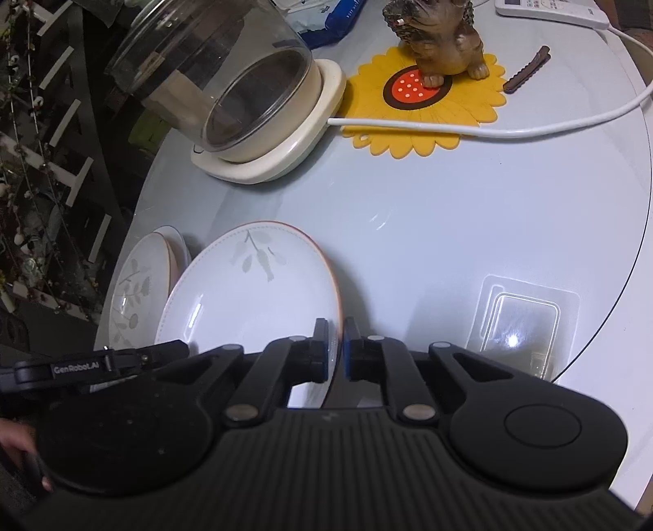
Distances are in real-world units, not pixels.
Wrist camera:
I want to know how far point (x=311, y=280) is from point (x=324, y=464). -> The Euclidean distance from point (x=311, y=280) to point (x=324, y=464) measures 5.5 inches.
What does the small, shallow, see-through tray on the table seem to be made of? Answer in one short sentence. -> It seems to be made of clear plastic.
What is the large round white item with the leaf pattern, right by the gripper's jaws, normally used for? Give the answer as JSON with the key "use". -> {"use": "serving or eating food"}
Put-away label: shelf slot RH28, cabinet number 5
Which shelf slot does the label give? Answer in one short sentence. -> The label gives shelf slot RH28.
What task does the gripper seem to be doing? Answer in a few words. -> Handling a plate
